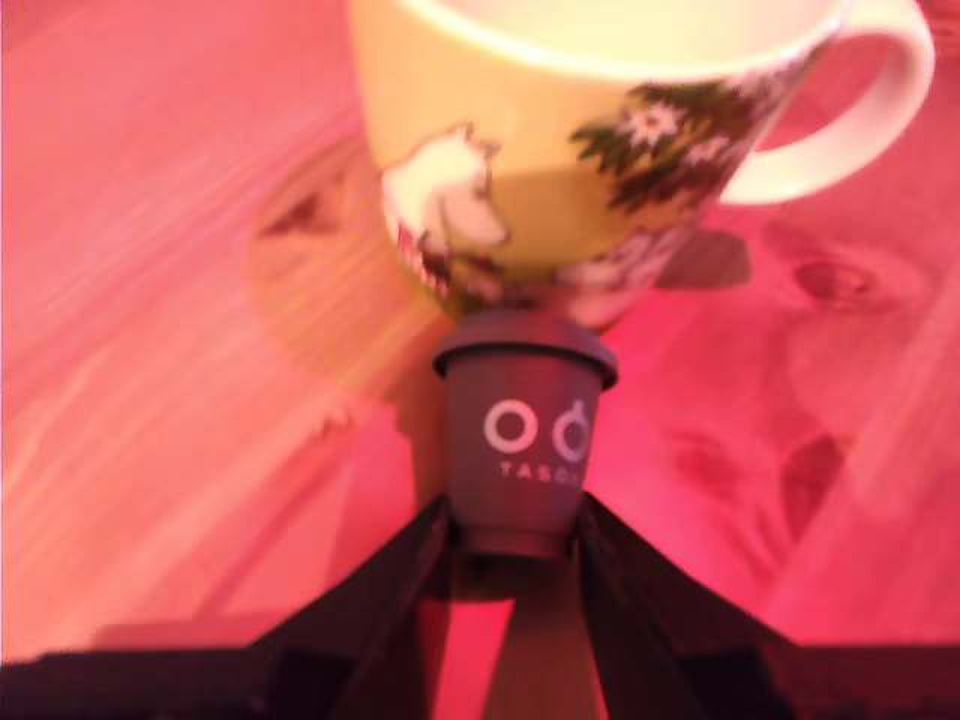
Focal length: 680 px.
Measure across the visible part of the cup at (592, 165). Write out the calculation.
True size ≈ 10.4 cm
Endpoints: (378, 165), (863, 165)
Size in the image = 863 - 378 = 485 px
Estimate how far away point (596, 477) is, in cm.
14.8
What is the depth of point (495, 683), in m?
0.13
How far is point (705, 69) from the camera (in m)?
0.09
